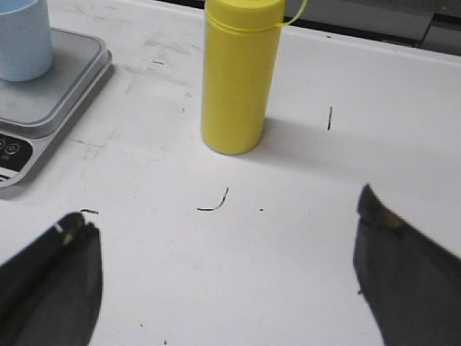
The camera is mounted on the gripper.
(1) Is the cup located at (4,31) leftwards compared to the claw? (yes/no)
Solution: yes
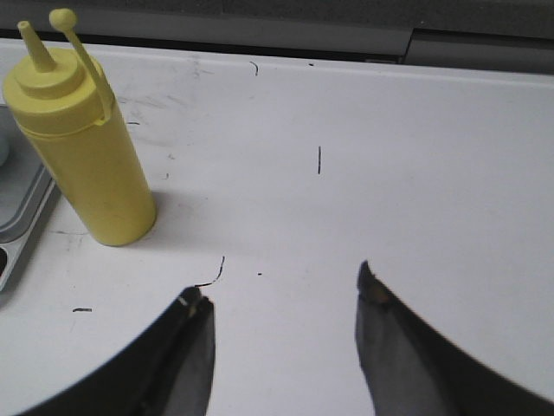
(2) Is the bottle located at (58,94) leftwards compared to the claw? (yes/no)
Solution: yes
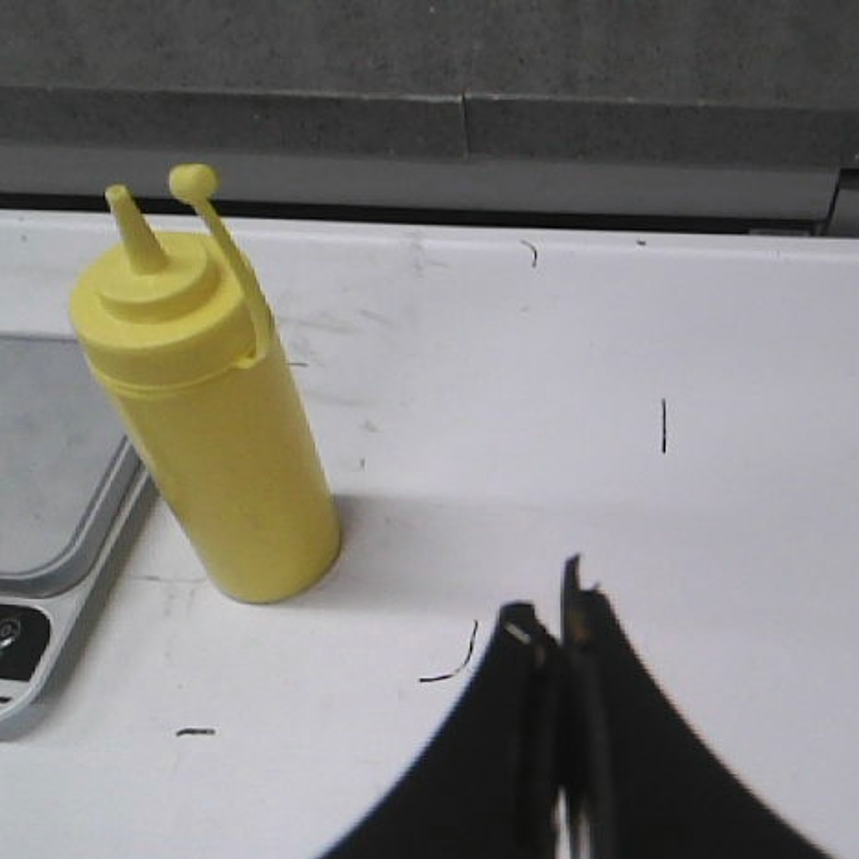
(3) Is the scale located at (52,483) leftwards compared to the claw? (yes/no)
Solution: yes
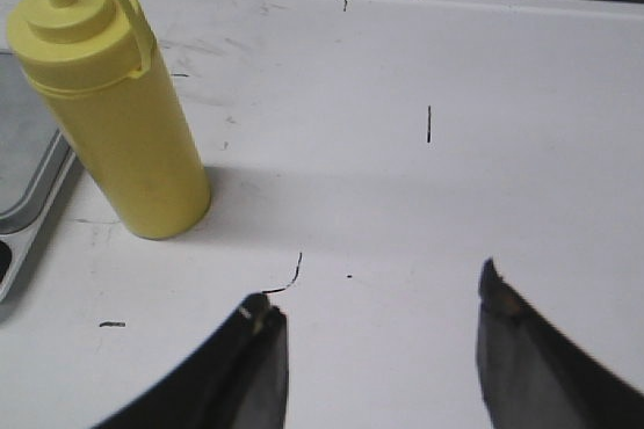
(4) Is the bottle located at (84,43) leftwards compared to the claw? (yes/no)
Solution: yes
